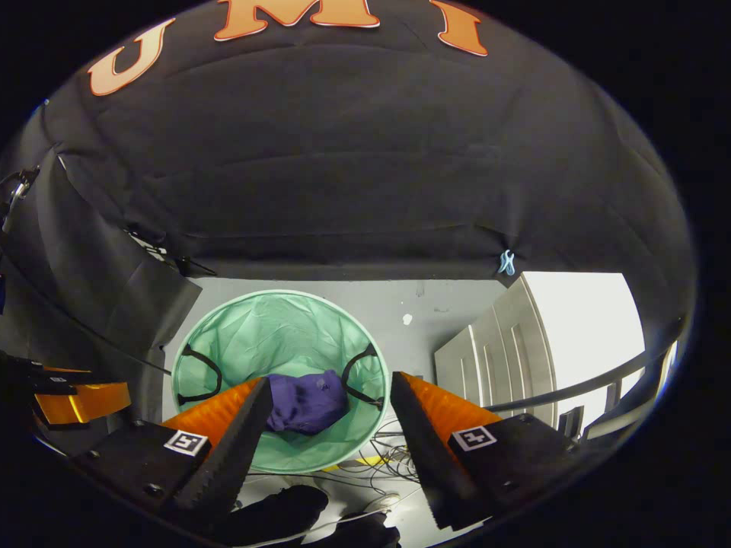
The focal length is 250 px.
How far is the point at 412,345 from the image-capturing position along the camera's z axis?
94.4 cm

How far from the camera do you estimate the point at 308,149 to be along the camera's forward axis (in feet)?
1.87

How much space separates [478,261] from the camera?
115.7cm

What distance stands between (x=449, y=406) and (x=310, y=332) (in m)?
0.56

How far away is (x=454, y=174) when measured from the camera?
701mm

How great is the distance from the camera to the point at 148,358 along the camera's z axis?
656mm

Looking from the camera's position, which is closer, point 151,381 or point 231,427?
point 231,427

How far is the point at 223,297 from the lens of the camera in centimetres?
103.8

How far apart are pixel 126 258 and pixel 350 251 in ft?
3.14

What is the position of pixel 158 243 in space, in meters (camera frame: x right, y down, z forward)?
(-0.877, -0.159, 0.765)

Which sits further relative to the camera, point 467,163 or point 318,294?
point 318,294

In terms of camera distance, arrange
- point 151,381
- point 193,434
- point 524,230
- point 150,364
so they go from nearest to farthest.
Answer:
point 193,434, point 150,364, point 151,381, point 524,230

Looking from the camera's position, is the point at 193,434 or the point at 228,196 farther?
the point at 228,196

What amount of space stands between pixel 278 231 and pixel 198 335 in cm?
54.8

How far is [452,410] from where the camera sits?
9.8 cm

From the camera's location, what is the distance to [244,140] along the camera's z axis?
0.50m

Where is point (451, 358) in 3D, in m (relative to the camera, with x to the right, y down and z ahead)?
(0.284, 0.299, 0.702)

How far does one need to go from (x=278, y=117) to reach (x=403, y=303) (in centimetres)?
94.0

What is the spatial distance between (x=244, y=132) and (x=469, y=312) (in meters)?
1.17

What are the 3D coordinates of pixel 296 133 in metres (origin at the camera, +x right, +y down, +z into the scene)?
(-0.160, -0.416, 0.516)

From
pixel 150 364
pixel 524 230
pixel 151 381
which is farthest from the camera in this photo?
pixel 524 230

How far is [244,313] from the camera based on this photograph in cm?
49.3

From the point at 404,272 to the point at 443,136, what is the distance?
28.54 inches
